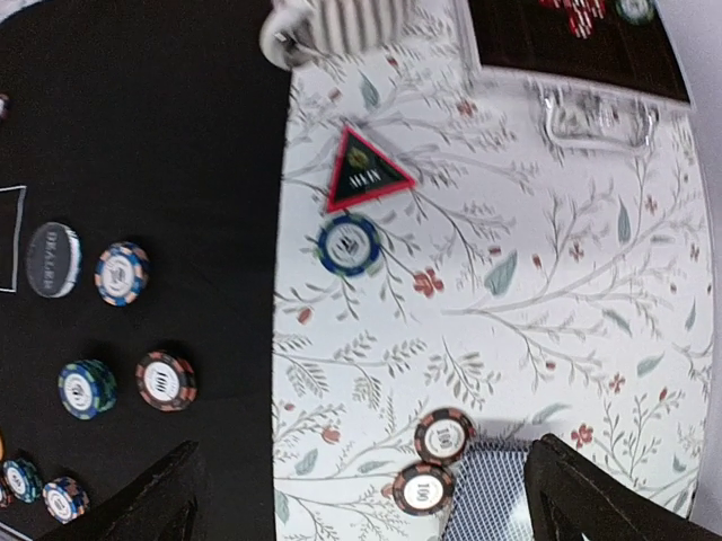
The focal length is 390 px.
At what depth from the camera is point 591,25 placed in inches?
9.36

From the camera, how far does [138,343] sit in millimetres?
235

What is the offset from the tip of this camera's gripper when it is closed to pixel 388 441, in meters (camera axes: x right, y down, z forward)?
(0.015, 0.059, 0.136)

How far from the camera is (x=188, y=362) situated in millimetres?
234

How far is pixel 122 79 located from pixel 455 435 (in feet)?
1.226

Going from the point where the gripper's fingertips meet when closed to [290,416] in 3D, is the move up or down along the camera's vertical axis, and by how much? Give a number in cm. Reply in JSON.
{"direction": "down", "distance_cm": 4.3}

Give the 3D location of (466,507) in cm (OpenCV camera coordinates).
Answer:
(6.3, 14.6, 19.7)

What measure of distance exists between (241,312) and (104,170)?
16.2 cm

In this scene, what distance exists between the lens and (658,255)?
0.781 ft

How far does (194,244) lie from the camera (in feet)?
0.789

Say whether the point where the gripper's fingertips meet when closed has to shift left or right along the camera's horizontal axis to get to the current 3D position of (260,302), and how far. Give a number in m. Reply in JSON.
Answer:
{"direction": "left", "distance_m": 0.067}

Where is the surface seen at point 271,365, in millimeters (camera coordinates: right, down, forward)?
(-58, 62, 234)

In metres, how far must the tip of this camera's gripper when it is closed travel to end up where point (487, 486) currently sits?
0.151

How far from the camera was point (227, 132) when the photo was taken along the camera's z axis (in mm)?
247

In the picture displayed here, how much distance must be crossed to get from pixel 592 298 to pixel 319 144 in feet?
0.708

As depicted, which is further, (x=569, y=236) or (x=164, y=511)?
(x=569, y=236)

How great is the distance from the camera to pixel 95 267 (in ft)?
0.787

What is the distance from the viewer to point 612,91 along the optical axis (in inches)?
8.52

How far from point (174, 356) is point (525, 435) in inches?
9.39

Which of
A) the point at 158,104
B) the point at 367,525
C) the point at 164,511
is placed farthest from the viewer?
the point at 158,104

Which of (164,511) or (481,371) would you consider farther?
(481,371)

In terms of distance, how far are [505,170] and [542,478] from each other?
0.205 meters

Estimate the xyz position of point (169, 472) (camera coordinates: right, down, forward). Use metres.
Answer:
(-0.047, 0.050, 0.077)

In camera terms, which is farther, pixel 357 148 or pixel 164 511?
pixel 357 148

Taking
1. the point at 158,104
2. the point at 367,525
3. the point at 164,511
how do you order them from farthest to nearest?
1. the point at 158,104
2. the point at 367,525
3. the point at 164,511

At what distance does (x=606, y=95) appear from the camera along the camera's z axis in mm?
219

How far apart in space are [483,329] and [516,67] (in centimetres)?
17.5
